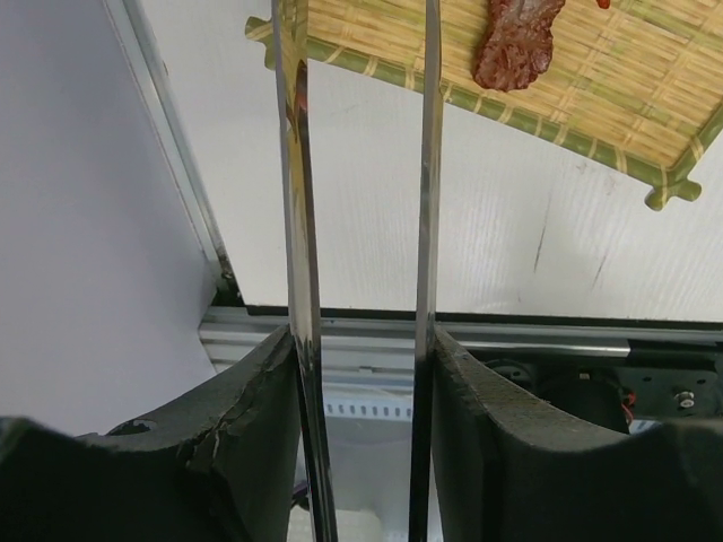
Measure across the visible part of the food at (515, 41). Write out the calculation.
True size: about 2.9 cm
Edge pixels: (485, 35), (551, 50)
Size in the image = sqrt((551 - 485)^2 + (50 - 35)^2) = 68 px
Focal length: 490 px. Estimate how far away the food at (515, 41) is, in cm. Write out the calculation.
Depth = focal length * true size / size in the image = 490 * 2.9 / 68 = 20.9 cm
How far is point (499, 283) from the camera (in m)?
0.33
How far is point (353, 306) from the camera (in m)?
0.36
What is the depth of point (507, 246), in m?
0.31
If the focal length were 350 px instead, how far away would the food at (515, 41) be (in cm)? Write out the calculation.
Depth = focal length * true size / size in the image = 350 * 2.9 / 68 = 14.9 cm
